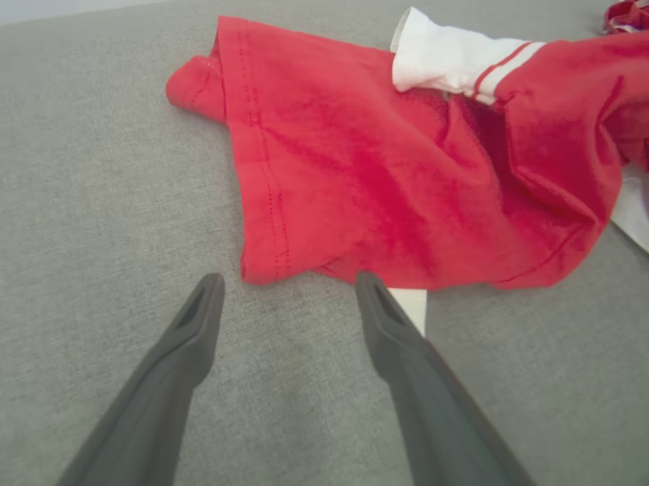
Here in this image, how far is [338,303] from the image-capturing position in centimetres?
15.0

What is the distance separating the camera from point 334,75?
0.178 meters

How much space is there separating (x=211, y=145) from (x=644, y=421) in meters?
0.271

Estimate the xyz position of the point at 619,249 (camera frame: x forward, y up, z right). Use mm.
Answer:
(213, -4, 181)

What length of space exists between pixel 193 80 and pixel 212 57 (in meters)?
0.025

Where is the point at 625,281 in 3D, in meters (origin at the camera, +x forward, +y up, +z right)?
(0.202, -0.023, 0.176)

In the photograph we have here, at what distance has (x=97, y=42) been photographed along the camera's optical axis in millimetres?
239

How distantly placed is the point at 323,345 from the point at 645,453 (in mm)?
171

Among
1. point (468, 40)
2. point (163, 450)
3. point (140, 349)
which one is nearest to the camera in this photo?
point (163, 450)

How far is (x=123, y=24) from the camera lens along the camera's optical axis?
0.263 metres

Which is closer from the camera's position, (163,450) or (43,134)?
(163,450)

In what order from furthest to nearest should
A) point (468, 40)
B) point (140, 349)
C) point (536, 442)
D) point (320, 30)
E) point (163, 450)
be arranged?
point (320, 30), point (468, 40), point (536, 442), point (140, 349), point (163, 450)

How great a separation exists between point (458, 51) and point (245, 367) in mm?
206

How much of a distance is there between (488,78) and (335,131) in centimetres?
8.4

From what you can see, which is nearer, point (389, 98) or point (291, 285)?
point (291, 285)

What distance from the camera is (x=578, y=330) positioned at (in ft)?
0.584

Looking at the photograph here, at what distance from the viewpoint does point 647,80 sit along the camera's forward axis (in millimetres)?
145

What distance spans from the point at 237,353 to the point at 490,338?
0.388 feet

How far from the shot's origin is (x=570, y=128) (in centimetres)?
14.8

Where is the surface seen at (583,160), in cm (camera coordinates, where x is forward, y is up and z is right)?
(15.2, 3.6, 11.2)

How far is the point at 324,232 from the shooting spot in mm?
149

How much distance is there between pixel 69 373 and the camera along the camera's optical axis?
11.3 cm

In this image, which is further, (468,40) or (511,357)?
(468,40)
